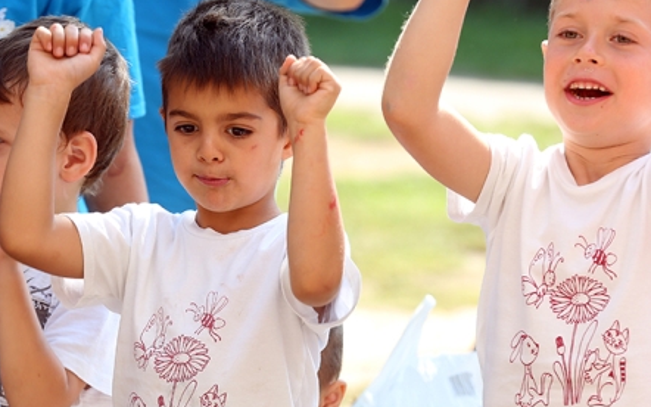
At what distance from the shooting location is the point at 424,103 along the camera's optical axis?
4443 mm

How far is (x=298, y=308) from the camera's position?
4486mm

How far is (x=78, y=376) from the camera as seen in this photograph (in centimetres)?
483

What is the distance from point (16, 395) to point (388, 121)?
758 mm

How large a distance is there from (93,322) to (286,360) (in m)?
0.53

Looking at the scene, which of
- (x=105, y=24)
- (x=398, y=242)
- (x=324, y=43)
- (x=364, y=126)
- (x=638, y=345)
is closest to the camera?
(x=638, y=345)

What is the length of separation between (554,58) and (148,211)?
79cm

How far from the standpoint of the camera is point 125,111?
17.2 ft

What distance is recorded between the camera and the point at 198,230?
4.79 m

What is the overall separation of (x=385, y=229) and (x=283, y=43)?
12.6 metres

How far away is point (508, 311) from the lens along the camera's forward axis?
4.53 meters

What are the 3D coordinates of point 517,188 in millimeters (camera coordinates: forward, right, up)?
(4656, 315, 25)

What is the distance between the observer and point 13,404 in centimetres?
467

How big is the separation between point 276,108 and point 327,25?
27186 millimetres

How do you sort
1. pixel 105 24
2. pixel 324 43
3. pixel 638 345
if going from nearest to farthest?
pixel 638 345 < pixel 105 24 < pixel 324 43

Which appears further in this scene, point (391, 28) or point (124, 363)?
point (391, 28)

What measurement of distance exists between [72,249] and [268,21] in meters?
0.56

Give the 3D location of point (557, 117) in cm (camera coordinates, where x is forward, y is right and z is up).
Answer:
(463, 38, 14)

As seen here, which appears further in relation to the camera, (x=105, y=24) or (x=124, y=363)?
(x=105, y=24)

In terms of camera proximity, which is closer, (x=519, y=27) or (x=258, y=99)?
(x=258, y=99)

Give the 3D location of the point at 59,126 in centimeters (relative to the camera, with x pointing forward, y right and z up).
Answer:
(458, -43, 12)

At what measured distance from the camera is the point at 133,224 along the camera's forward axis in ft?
15.9

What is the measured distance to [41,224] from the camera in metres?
4.56
